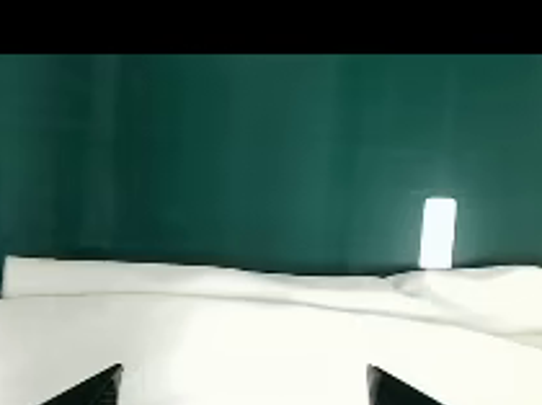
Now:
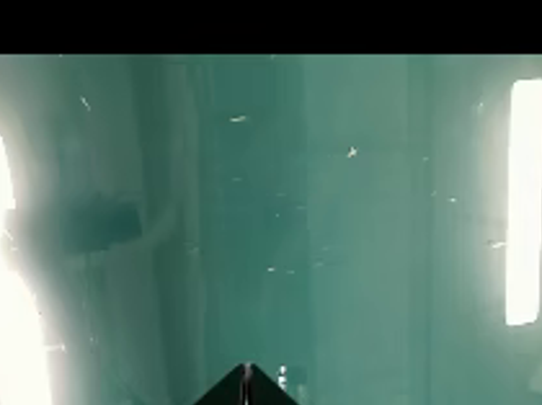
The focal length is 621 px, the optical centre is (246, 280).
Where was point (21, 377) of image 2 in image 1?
out of view
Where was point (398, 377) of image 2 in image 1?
out of view
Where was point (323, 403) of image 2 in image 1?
out of view
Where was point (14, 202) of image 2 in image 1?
out of view
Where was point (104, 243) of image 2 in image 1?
out of view
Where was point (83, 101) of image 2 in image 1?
out of view
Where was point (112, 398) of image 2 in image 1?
out of view
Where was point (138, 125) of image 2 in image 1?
out of view
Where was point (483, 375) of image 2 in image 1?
out of view
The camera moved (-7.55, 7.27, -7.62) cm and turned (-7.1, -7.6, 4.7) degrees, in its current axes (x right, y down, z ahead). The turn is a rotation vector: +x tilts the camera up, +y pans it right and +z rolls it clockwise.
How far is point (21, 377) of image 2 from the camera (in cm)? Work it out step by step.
Match in image 1: out of view, so can't triangulate
Depth ~ 36.2 cm
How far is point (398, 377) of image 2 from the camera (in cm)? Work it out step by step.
Match in image 1: out of view, so can't triangulate
Depth ~ 43.7 cm
